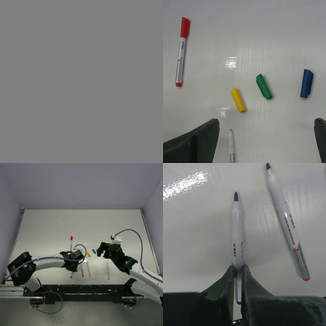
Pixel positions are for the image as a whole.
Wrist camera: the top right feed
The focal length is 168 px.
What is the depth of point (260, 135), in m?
0.271
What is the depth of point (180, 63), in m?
0.331
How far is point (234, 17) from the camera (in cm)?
30.4
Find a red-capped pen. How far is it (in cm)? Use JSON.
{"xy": [181, 51], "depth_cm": 33.2}
